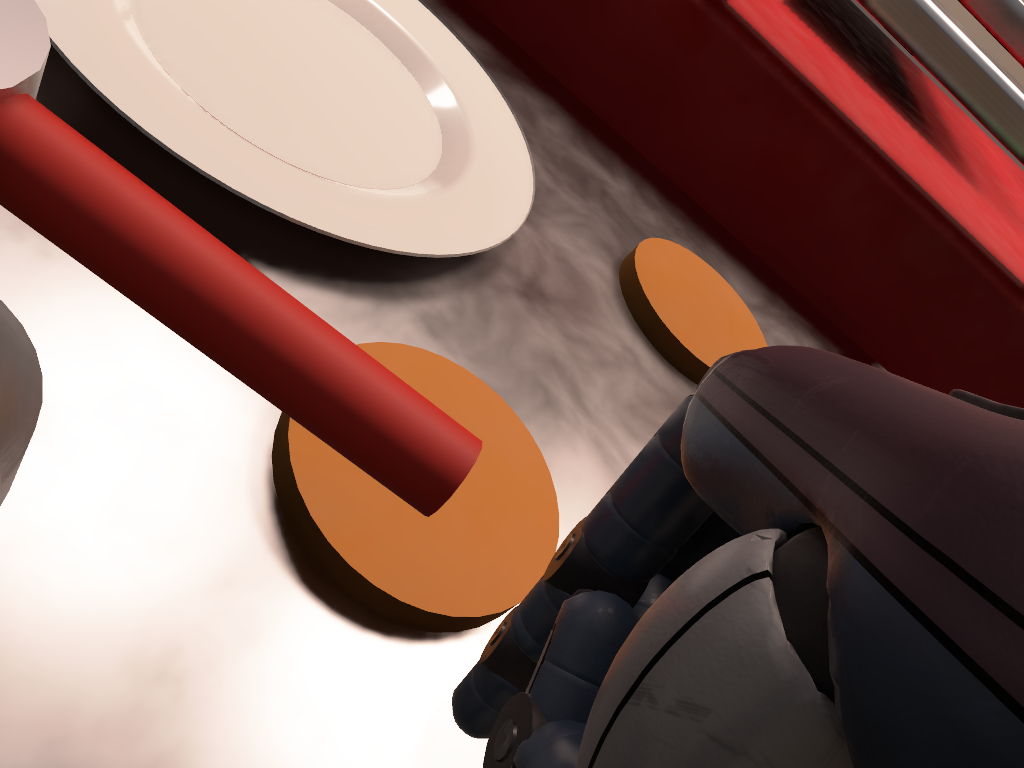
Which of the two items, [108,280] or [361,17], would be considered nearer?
[108,280]

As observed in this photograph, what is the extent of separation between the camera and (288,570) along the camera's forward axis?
0.786ft

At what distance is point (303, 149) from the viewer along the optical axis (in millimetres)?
355

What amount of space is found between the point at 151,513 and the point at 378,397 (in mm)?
130

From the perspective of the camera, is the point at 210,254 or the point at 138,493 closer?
the point at 210,254

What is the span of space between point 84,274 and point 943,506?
0.262 meters

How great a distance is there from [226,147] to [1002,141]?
1.700 feet

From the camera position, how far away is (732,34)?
23.93 inches

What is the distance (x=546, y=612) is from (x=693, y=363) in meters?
0.331

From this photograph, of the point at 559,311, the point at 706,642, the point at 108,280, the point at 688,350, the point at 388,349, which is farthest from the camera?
the point at 688,350

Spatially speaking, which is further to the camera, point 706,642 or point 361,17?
point 361,17

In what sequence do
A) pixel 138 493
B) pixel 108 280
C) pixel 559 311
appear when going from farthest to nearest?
pixel 559 311 > pixel 138 493 > pixel 108 280

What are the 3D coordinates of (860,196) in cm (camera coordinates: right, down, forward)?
(28.0, -15.1, 64.8)

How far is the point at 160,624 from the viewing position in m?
0.209

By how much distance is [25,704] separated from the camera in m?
0.182

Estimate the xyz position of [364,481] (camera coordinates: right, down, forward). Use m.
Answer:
(-0.047, 0.031, 0.259)

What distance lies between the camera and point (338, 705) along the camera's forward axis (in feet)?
0.738

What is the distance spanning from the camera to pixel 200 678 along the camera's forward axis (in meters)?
0.208

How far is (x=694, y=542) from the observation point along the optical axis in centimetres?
13.7

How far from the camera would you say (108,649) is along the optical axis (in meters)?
0.199

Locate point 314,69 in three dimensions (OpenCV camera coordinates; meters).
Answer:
(-0.097, -0.155, 0.398)

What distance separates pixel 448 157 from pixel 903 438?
37.4 centimetres

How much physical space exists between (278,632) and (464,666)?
0.062 m
